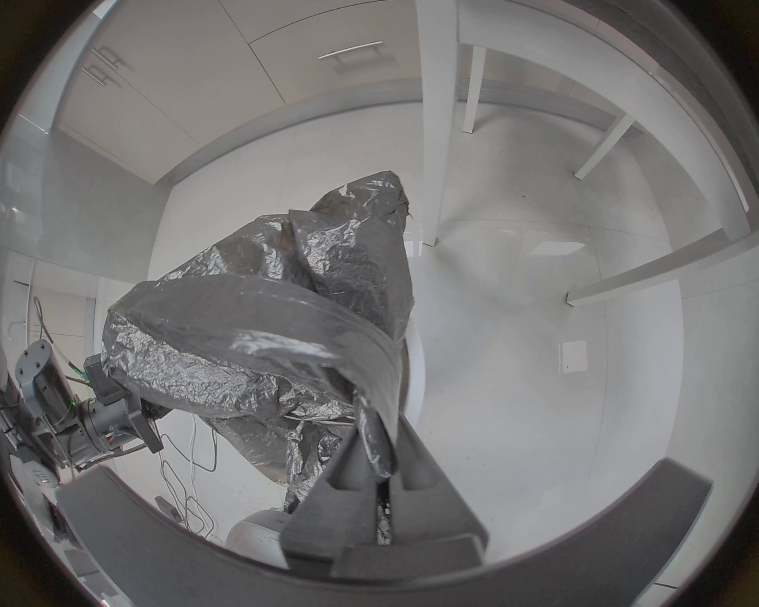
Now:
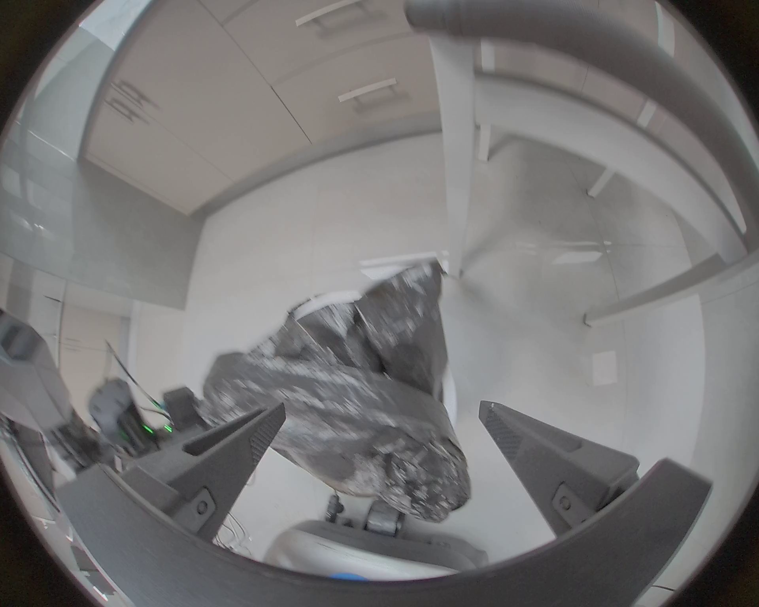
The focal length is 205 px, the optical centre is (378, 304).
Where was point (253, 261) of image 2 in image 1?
[216, 229]
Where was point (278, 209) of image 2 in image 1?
[246, 174]
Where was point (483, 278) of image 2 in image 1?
[460, 249]
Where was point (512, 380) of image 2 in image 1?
[488, 360]
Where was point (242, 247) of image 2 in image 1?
[206, 214]
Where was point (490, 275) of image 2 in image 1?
[468, 246]
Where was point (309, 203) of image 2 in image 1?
[279, 167]
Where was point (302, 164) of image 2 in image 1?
[275, 129]
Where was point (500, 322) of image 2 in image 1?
[477, 296]
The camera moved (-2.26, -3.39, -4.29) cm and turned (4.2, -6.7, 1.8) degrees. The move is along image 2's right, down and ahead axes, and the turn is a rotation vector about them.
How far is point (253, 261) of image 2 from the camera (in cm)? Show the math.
In image 1: (216, 229)
Lens distortion: too large to triangulate
Depth ≈ 65.2 cm
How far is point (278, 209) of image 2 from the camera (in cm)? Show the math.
In image 1: (246, 174)
Lens distortion: too large to triangulate
Depth ≈ 66.6 cm
